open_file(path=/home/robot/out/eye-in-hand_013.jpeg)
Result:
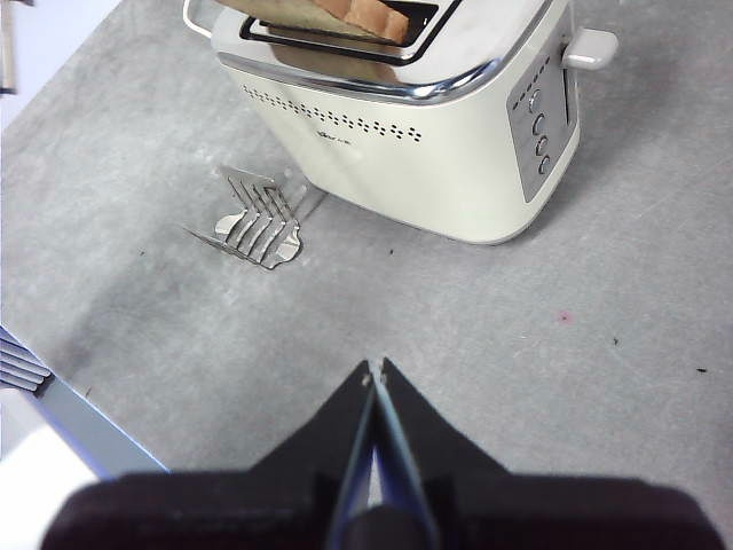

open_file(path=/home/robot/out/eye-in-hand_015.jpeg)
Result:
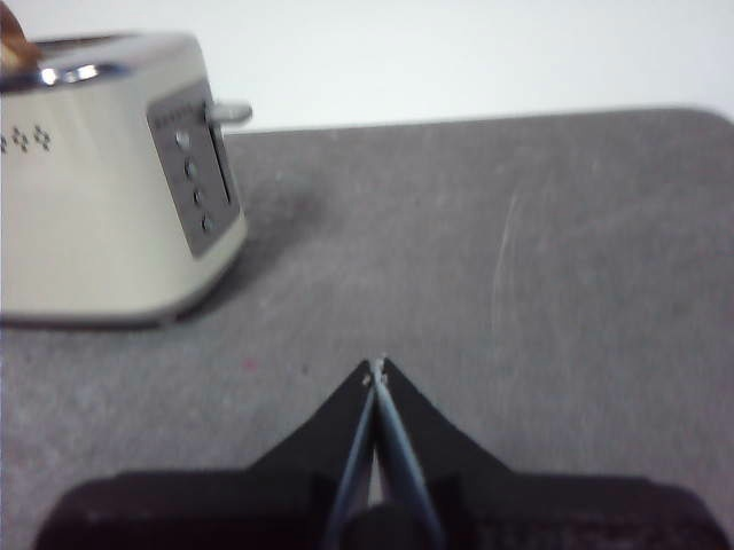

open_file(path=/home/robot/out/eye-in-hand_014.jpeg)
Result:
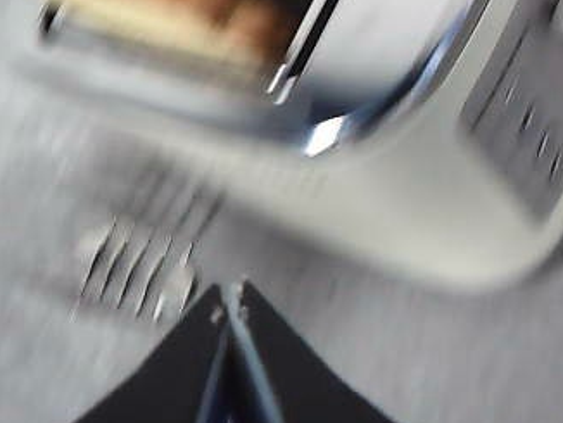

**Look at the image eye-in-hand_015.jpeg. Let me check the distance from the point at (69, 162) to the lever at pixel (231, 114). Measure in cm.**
10.7 cm

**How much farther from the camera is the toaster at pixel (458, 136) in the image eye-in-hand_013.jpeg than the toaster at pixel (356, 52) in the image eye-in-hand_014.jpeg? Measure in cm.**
5.3 cm

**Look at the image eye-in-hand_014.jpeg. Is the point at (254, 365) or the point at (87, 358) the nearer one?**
The point at (254, 365)

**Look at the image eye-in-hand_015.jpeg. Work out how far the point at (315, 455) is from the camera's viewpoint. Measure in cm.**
8.4 cm

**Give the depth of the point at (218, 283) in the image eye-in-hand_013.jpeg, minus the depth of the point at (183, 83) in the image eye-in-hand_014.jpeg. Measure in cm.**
22.7 cm

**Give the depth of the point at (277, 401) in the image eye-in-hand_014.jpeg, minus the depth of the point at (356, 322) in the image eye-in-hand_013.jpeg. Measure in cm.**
-35.0 cm

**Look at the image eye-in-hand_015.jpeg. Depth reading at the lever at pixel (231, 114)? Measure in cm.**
35.7 cm

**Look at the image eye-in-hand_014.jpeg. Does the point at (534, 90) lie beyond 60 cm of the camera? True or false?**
False

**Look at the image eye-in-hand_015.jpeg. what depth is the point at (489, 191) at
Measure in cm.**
51.9 cm

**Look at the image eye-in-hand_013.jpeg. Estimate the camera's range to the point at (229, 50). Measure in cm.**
37.3 cm

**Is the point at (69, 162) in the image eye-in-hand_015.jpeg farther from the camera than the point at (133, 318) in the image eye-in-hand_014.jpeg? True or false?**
False

